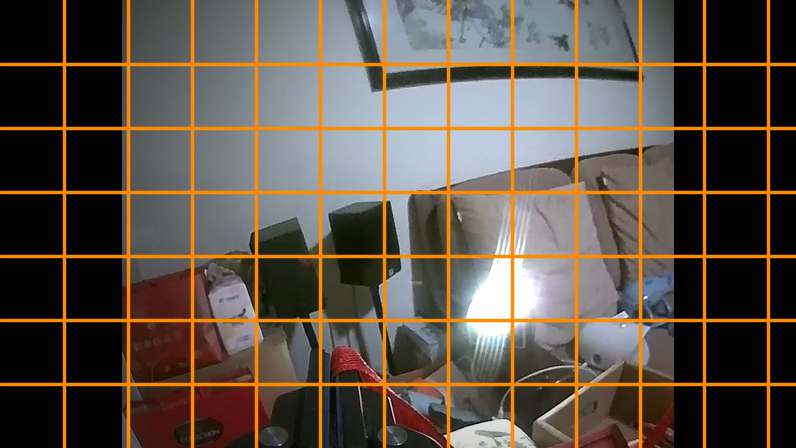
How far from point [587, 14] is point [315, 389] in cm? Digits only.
223
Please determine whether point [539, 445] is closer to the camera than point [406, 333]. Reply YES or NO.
YES
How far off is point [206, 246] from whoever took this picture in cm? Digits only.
110
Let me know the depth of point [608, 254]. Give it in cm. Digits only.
130
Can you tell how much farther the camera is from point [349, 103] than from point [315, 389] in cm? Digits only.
114
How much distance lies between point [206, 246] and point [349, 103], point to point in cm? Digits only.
67
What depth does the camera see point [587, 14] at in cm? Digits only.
163
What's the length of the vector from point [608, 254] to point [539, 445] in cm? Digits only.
105
